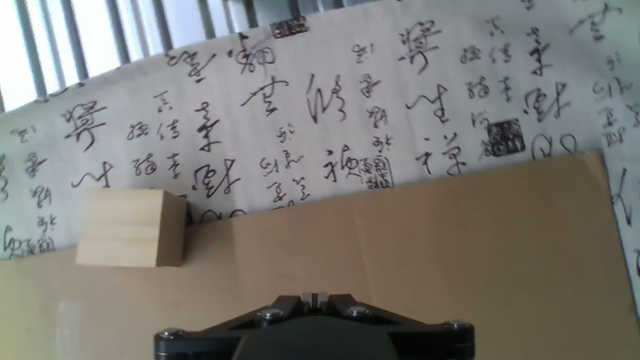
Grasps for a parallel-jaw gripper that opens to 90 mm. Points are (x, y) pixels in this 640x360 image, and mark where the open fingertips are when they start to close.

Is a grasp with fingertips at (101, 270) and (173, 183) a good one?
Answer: Yes

